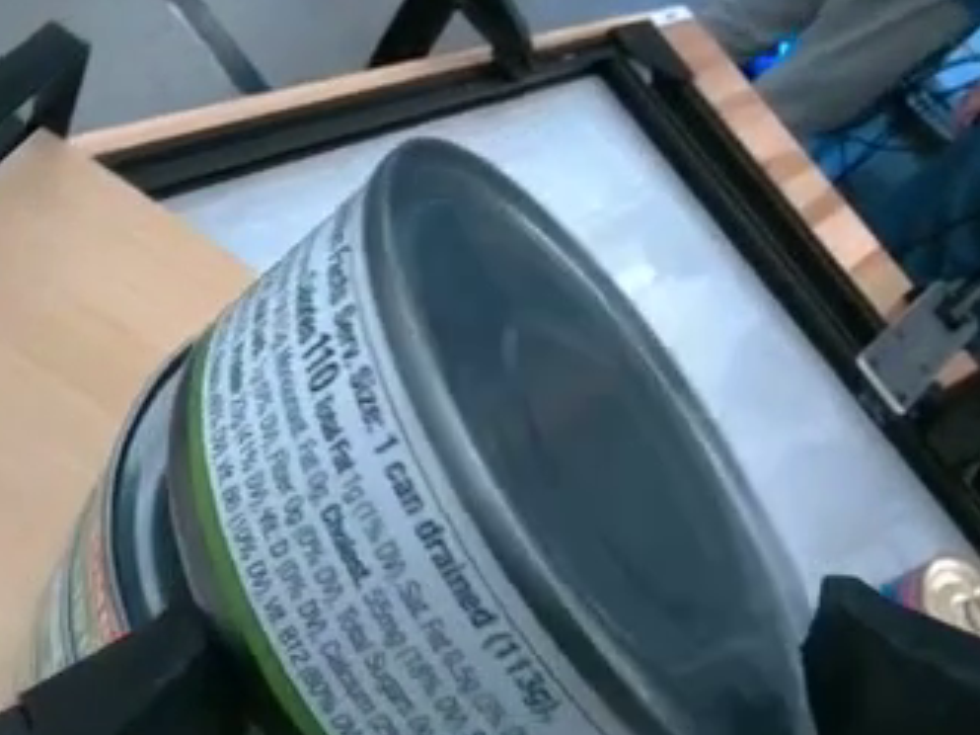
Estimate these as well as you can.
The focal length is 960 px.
1. What is the distance that the fingertips are from the uppermost tin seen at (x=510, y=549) in metres? Roughly is fine.
0.03 meters
